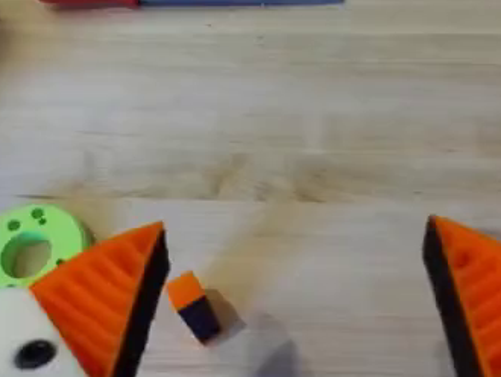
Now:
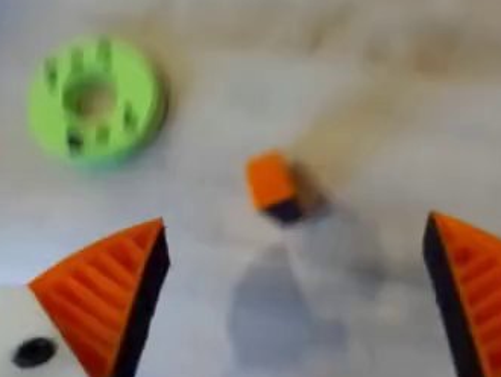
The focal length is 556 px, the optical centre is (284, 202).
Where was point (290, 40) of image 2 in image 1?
[195, 190]
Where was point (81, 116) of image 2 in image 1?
[15, 278]
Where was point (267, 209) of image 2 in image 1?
[183, 308]
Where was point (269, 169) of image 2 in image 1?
[183, 280]
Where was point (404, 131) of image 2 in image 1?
[296, 247]
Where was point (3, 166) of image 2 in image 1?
out of view
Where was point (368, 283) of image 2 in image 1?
out of view
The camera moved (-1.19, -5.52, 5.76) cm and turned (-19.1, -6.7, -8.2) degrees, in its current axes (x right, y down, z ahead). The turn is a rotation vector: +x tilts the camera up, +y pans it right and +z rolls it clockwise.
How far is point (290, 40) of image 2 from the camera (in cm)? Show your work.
Match in image 1: (195, 190)
Lens distortion: small
Corrected for the turn = (195, 190) rotated by (19.1, 6.7, 8.2) degrees = (274, -11)
Parallax in y = -11 - 40 = -51 px
Pixels from centre = -11 - 202 = -213 px
Depth = (focal length * move down - pixels from centre * move ahead) / parallax = (556 * (-5.52) - (-213) * 5.76) / (-51) = (-3069.12 - (-1226.88)) / (-51) = -1842.24 / (-51) = 36.1 cm
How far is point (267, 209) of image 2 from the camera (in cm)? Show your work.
Match in image 1: (183, 308)
Lens distortion: small
Corrected for the turn = (183, 308) rotated by (19.1, 6.7, 8.2) degrees = (249, 110)
Parallax in y = 110 - 209 = -99 px
Pixels from centre = 110 - 202 = -92 px
Depth = (focal length * move down - pixels from centre * move ahead) / parallax = (556 * (-5.52) - (-92) * 5.76) / (-99) = (-3069.12 - (-529.92)) / (-99) = -2539.2 / (-99) = 25.6 cm
